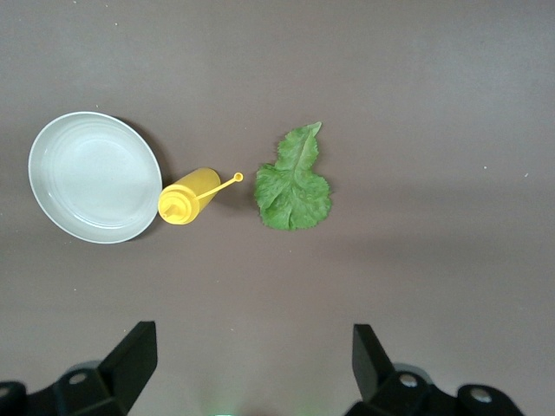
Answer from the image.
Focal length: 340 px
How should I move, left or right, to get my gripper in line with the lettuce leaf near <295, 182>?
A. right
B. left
A
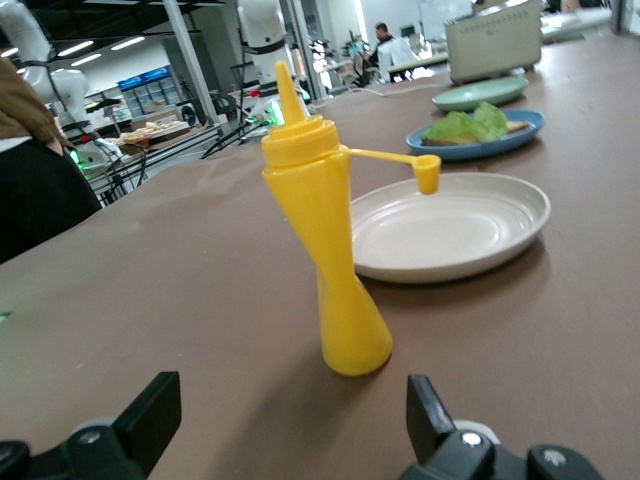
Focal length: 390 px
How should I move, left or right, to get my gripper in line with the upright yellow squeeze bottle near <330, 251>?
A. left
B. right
B
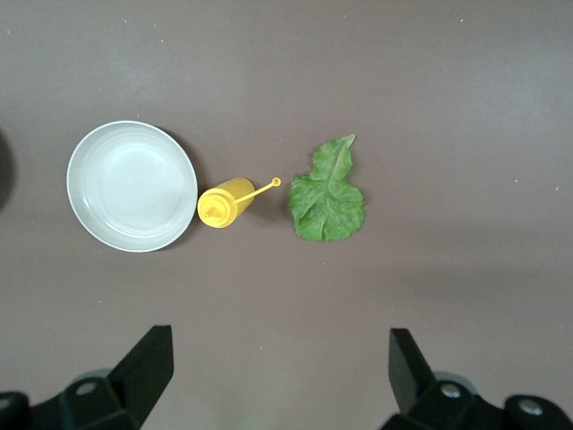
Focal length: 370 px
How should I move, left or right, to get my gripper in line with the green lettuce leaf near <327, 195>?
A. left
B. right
B
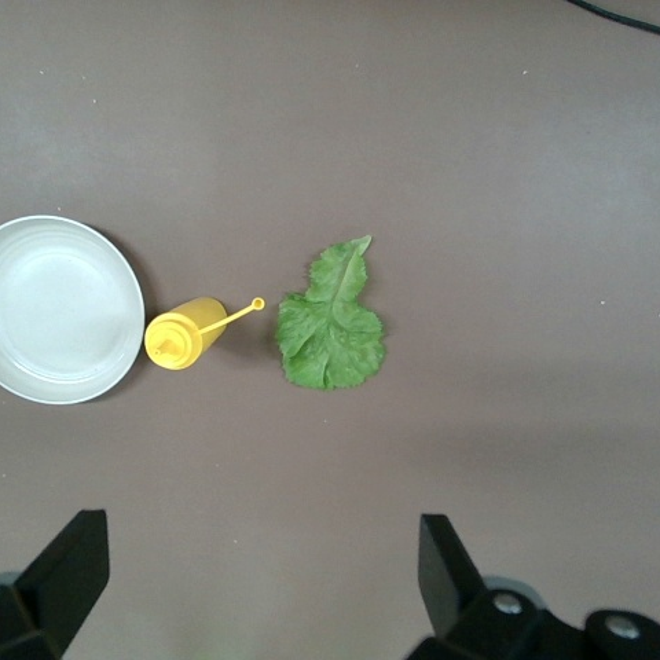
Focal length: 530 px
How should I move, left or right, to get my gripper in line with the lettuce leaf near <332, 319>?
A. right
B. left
A
